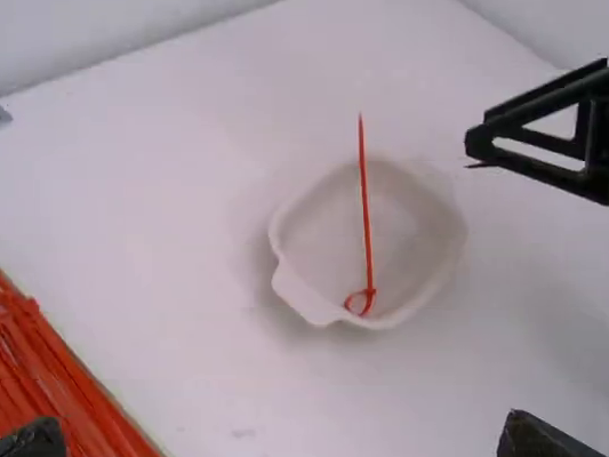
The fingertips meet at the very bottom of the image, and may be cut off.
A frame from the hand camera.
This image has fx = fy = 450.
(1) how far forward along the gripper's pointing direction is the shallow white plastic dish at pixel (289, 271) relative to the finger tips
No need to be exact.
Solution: 24 centimeters more.
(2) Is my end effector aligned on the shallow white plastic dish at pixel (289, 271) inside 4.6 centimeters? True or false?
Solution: false
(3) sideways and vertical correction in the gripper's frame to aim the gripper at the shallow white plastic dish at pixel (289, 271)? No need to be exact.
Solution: It's 1 centimeter to the right and 8 centimeters down.
